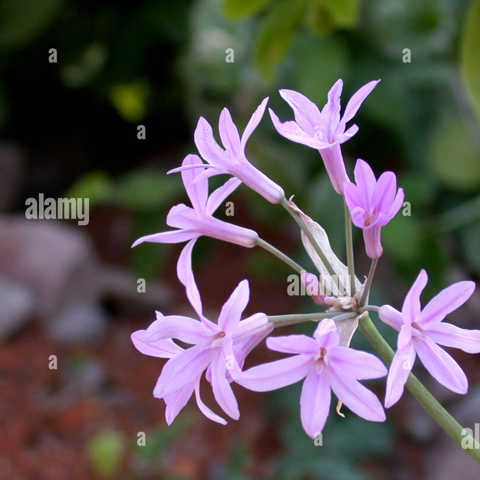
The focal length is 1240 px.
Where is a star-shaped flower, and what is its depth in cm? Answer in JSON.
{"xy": [431, 336], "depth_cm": 25.3}
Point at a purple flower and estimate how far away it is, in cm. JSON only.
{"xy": [199, 226], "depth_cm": 26.8}
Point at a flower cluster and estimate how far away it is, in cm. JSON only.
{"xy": [339, 306], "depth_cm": 25.2}
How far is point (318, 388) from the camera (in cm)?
23.9
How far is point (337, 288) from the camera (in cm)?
25.6
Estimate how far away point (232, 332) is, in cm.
24.6
